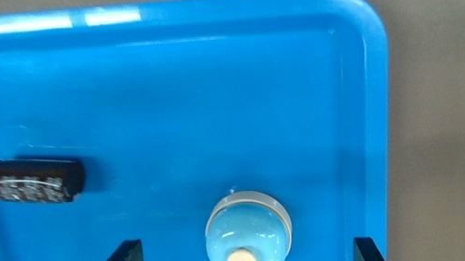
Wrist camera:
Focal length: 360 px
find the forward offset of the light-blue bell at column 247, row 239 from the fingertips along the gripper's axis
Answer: 73 millimeters.
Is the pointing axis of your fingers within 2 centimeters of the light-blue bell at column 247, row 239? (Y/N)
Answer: N.
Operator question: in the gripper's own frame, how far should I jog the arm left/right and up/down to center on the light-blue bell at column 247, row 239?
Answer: Left by 5 millimeters, down by 33 millimeters.
